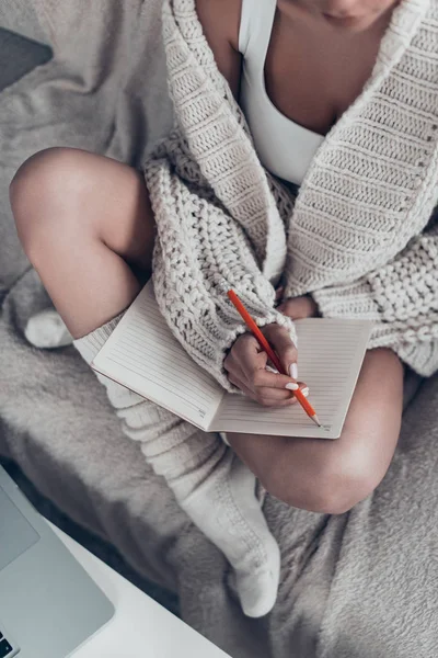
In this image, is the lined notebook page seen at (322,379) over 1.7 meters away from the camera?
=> no
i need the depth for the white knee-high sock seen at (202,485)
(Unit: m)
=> 1.248 meters
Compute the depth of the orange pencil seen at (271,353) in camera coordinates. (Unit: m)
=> 1.088 meters
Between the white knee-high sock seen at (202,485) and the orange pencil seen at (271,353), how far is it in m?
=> 0.233 meters
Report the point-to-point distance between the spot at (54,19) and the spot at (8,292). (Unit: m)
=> 0.354 meters
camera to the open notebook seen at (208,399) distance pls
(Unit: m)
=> 1.157 meters
